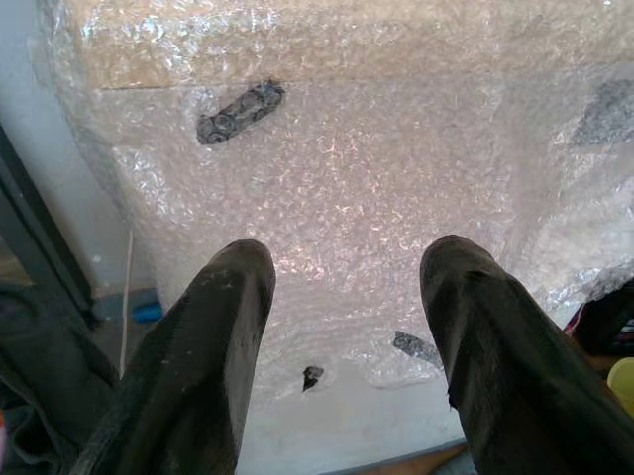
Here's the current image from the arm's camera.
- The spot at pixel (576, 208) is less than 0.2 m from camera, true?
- No.
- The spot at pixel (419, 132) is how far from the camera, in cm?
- 25.8 cm, roughly.
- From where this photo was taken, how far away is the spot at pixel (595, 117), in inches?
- It's about 11.1 in away.
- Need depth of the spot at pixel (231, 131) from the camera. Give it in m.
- I'd say 0.242 m.
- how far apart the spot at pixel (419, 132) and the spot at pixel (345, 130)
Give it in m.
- My estimate is 0.049 m.
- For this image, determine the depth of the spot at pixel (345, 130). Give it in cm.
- Around 25.1 cm.
